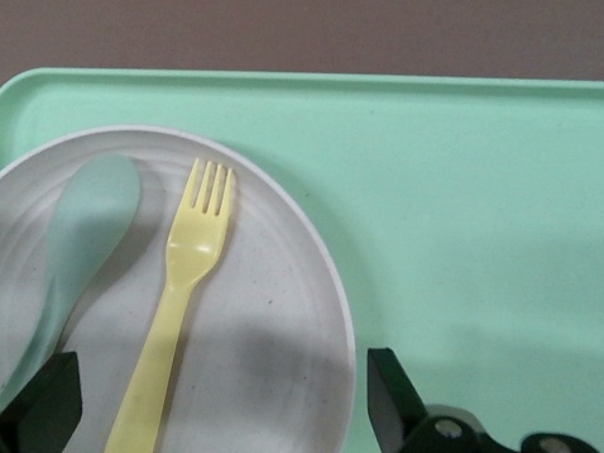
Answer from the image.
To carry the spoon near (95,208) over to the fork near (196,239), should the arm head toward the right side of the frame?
Yes.
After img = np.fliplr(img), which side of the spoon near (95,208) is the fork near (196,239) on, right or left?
Left.
